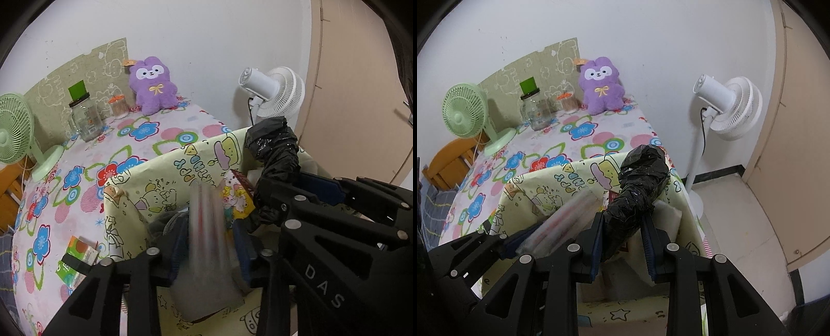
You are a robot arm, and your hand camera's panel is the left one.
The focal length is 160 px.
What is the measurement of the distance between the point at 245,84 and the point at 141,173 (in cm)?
57.1

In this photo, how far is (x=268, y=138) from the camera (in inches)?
5.39

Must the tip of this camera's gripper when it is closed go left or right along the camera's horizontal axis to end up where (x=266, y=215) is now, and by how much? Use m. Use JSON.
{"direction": "right", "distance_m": 0.044}

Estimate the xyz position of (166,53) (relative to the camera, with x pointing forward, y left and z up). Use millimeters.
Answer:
(426, 152, 463)

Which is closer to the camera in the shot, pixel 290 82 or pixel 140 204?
pixel 140 204

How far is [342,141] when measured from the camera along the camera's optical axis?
716 mm

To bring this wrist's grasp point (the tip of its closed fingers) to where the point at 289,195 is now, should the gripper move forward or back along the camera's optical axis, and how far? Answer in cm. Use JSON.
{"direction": "back", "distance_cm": 3.6}

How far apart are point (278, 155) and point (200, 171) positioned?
3.27 inches

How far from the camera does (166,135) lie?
344mm

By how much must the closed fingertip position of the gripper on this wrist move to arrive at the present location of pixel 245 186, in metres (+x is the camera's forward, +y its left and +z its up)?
(0.033, -0.039, 0.029)

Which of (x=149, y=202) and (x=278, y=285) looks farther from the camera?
(x=149, y=202)

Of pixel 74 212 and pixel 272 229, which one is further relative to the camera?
pixel 74 212

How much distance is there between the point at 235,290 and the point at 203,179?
0.128 metres

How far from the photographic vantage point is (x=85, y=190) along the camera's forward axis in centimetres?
25.1

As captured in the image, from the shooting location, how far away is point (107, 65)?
0.350m

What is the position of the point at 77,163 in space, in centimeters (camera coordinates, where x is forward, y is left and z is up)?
(31.2, 34.4, 4.5)

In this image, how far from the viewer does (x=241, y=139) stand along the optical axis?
0.170 m

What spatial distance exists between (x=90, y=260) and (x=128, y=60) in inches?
22.54

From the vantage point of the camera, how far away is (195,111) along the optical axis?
420mm

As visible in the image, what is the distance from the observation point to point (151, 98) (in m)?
0.402

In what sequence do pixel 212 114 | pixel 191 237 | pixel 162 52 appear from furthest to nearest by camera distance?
pixel 212 114, pixel 162 52, pixel 191 237

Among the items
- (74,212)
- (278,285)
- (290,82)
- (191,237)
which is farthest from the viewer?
(290,82)

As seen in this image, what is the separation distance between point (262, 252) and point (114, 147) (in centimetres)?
38.6

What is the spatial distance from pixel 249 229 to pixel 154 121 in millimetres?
380

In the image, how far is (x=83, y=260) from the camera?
0.139 metres

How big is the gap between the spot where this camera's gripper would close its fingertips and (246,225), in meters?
0.040

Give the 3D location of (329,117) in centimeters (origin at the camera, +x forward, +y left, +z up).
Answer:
(74.7, -78.4, 40.7)
